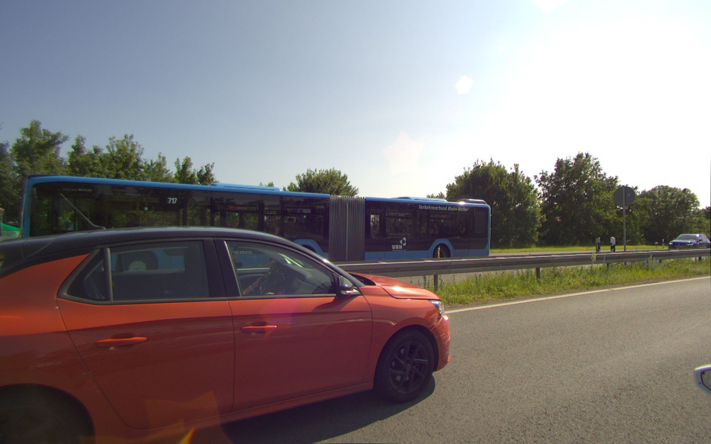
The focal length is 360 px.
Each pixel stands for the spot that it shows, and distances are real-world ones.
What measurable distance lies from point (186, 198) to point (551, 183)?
53.7 meters

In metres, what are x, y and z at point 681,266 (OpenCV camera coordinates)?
(12.17, 1.50, 13.74)

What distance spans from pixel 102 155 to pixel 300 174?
61.9ft

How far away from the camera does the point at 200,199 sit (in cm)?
1173

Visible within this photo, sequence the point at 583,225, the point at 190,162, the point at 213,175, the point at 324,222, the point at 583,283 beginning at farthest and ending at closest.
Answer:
1. the point at 583,225
2. the point at 213,175
3. the point at 190,162
4. the point at 324,222
5. the point at 583,283

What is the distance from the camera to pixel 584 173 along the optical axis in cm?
5050

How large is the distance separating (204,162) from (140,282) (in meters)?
26.5

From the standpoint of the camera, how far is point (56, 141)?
20.1m

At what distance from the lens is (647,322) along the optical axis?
5.98 meters

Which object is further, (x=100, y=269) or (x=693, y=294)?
(x=693, y=294)

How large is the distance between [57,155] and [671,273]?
1193 inches

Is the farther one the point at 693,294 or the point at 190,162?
the point at 190,162

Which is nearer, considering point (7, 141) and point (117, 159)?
point (7, 141)

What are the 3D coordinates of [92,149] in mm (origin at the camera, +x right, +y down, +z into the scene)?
(-15259, -4157, 20890)

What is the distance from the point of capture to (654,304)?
7.32 meters

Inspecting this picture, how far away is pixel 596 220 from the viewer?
50.8 m

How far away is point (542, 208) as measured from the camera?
52278 millimetres

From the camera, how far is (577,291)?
28.8 ft

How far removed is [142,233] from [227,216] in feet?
8.79

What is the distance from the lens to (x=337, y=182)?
130ft

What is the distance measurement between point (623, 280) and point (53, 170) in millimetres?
25679

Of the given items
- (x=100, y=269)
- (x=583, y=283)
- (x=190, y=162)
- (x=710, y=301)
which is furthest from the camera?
(x=190, y=162)

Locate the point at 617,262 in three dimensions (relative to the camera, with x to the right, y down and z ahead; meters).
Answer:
(10.10, 1.43, 14.19)
